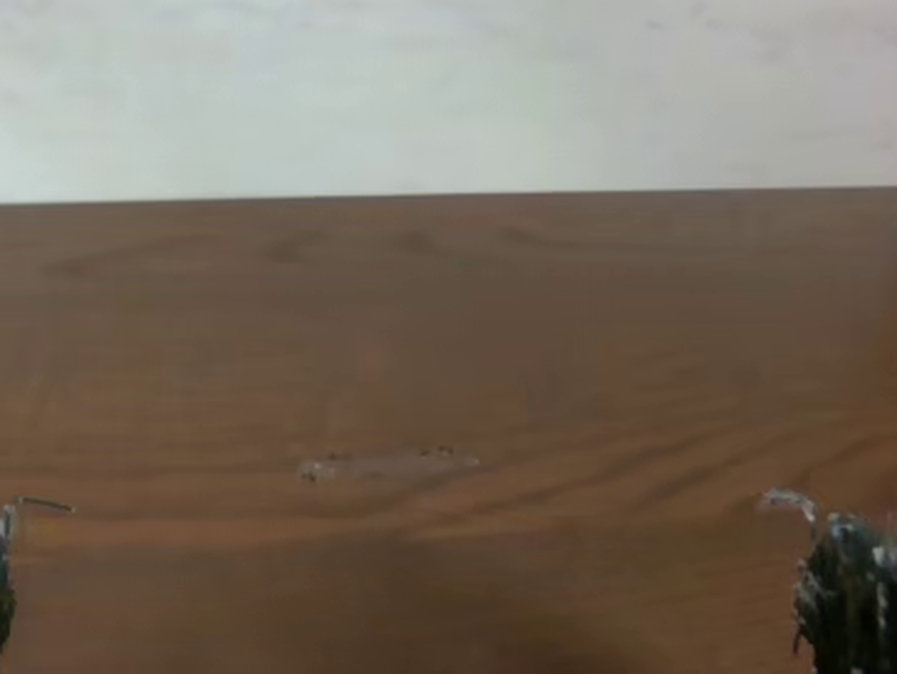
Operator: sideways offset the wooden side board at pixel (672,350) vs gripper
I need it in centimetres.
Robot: 16.1 centimetres right, approximately.
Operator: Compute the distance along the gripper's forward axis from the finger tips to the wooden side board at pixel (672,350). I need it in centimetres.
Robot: 33.8 centimetres in the pointing direction.
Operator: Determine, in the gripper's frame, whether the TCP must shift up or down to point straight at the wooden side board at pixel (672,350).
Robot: You'd move down.
